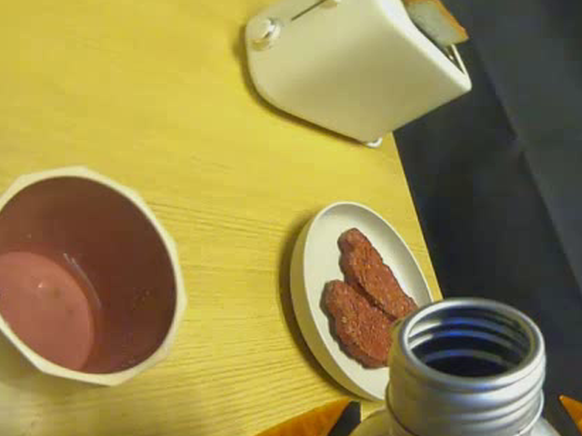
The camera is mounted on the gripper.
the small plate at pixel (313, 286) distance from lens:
37.7 centimeters
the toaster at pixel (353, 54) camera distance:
41.7 centimeters
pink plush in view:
False
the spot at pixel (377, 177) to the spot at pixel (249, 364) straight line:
36.6 centimeters
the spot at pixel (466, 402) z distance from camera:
7.5 centimeters
